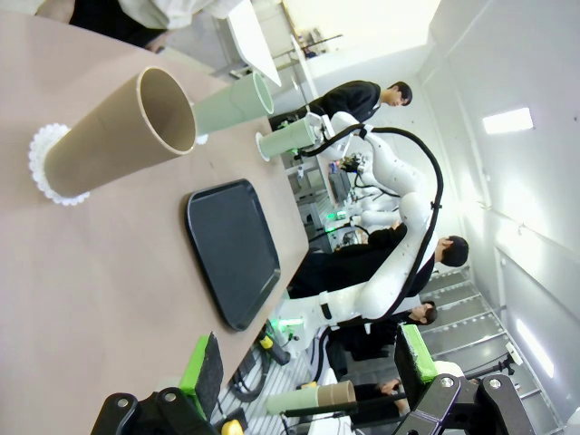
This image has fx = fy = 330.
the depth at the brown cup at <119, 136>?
It's about 24 cm away.
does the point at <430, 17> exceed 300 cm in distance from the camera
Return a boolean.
True
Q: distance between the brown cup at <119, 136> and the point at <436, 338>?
Roughly 466 cm.
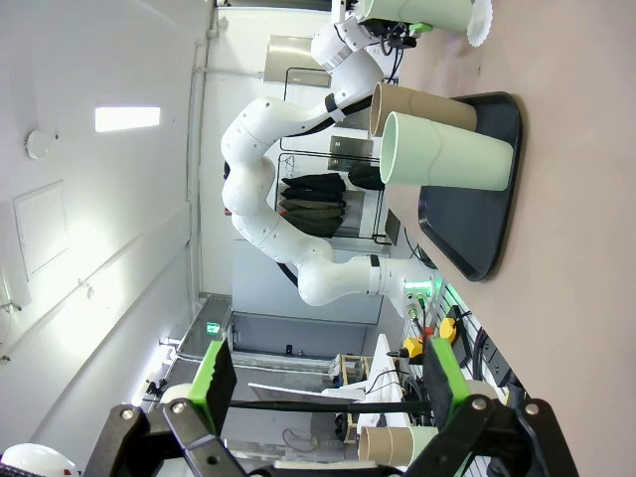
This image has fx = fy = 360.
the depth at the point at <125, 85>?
It's about 251 cm away.
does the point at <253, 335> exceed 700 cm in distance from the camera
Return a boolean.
False
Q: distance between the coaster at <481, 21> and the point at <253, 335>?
Roughly 492 cm.
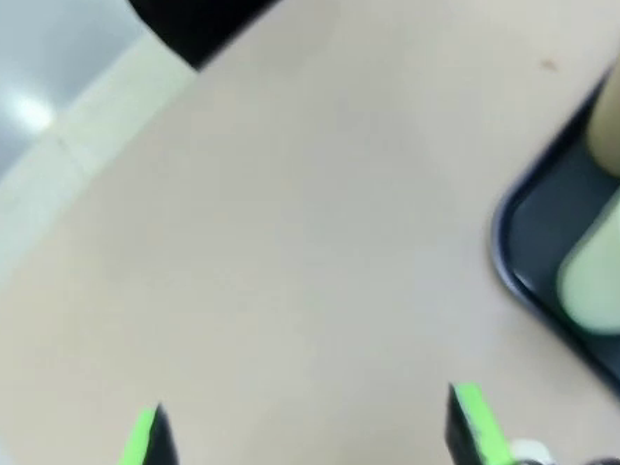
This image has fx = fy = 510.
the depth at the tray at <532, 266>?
It's about 36 cm away.
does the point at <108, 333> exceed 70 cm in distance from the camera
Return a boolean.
False
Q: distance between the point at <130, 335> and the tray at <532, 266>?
Roughly 33 cm.
